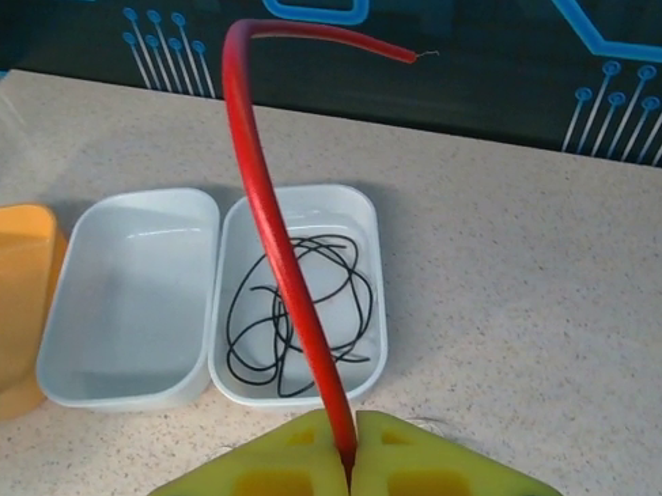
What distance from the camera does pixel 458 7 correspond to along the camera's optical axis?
1.877ft

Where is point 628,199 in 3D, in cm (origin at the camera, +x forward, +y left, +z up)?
(62.4, -35.6, 5.9)

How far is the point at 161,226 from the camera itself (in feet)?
2.12

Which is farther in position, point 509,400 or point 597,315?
point 597,315

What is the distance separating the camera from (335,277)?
59.3cm

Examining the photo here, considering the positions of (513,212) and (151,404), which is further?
(513,212)

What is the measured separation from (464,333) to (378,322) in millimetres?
107

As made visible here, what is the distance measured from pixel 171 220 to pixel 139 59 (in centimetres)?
29.5

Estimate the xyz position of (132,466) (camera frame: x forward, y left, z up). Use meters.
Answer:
(0.502, 0.186, -0.205)

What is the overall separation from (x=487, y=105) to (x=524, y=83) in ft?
0.18

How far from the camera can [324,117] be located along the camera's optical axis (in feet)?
2.45

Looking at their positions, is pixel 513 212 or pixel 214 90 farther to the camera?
pixel 214 90

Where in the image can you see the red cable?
(271, 237)

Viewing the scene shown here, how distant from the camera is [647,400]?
1.614 ft

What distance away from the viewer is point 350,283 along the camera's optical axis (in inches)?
23.08

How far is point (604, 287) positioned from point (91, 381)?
54.6cm

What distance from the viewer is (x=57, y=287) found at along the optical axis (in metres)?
0.54

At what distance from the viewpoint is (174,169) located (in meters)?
0.72
